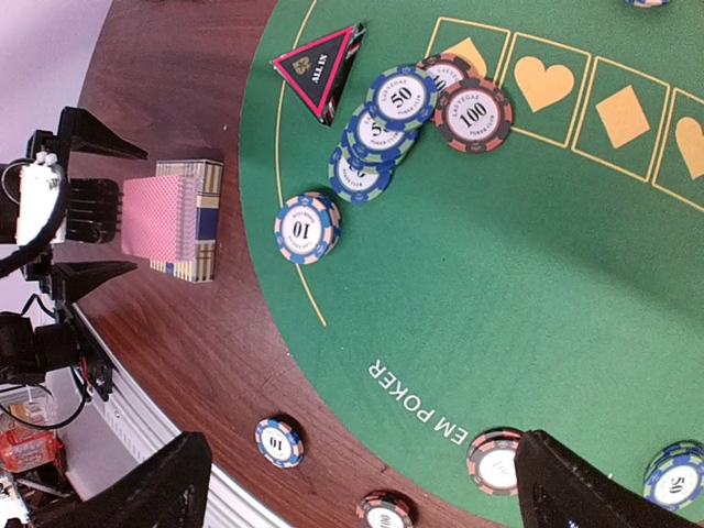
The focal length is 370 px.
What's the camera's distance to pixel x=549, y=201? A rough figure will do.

~165 millimetres

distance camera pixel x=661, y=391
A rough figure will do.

~140 millimetres

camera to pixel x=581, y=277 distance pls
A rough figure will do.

~160 millimetres

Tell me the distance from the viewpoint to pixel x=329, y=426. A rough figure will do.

~235 millimetres

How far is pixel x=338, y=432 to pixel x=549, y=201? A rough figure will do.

~192 millimetres

